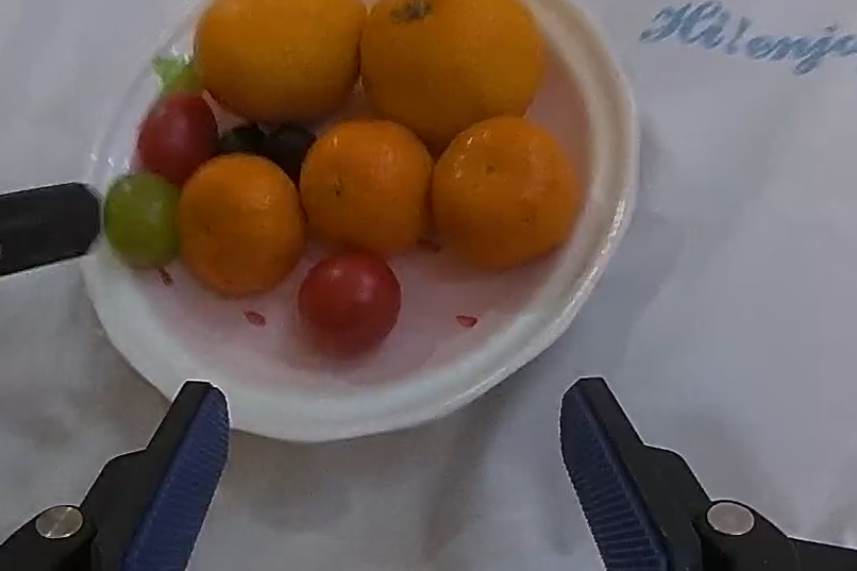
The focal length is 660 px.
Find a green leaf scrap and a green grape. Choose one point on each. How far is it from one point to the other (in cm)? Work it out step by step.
Green leaf scrap: at (177, 72), depth ≈ 25.5 cm
Green grape: at (141, 216), depth ≈ 21.1 cm
Gap in the image plane ≈ 6.0 cm
Depth gap = 25.5 − 21.1 = 4.4 cm
Total distance = √(gap in the image plane² + depth gap²) = √(6.0² + 4.4²) = 7.4 cm
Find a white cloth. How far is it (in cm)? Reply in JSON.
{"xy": [793, 317], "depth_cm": 16.8}
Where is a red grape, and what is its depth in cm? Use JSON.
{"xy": [179, 136], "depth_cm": 22.8}
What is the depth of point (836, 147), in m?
0.181
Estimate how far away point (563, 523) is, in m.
0.166
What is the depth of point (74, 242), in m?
0.150
